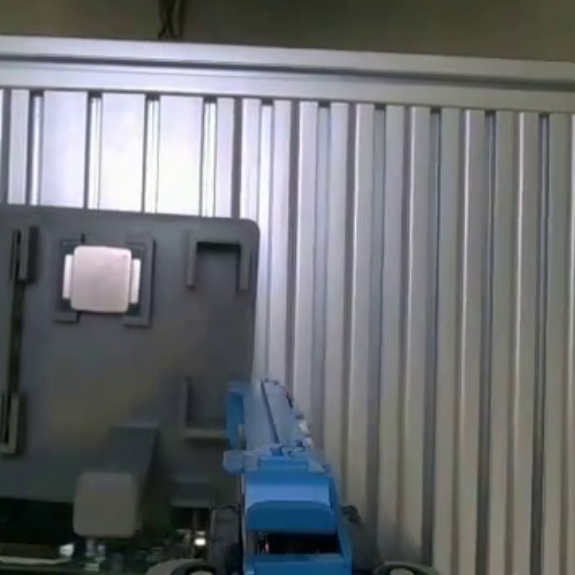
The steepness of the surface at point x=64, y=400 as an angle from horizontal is 2 deg.
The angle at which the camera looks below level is 81 deg.
